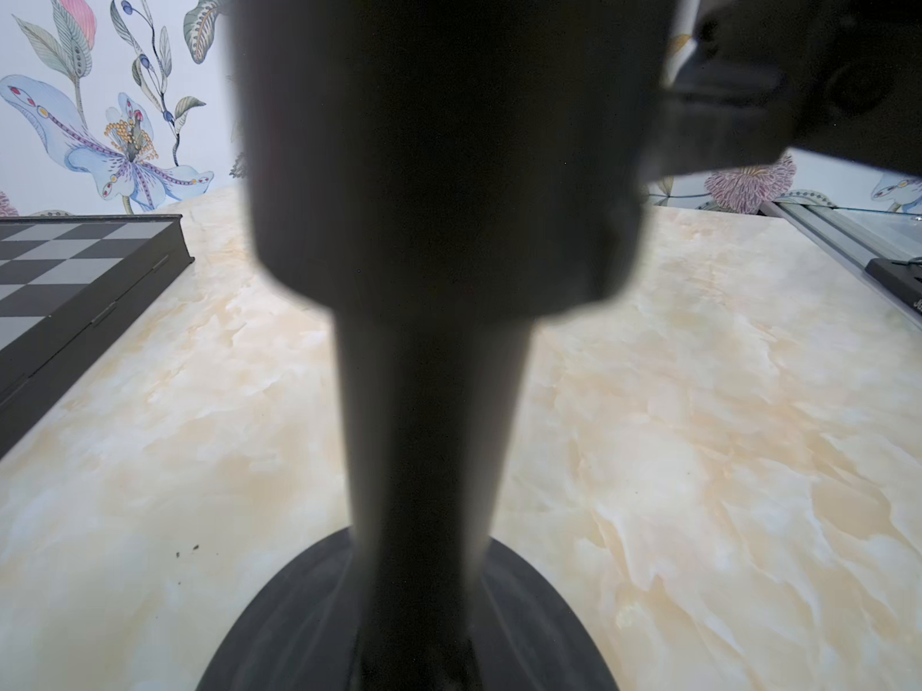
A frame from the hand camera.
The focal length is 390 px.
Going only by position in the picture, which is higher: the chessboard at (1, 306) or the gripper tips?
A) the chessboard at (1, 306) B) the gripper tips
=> A
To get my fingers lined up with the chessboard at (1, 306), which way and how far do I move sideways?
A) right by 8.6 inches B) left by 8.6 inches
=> B
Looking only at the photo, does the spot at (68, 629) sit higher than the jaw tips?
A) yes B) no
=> B
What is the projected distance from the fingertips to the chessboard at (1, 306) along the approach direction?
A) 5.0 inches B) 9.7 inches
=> A
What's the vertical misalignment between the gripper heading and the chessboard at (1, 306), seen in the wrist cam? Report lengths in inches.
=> Up by 0.4 inches.
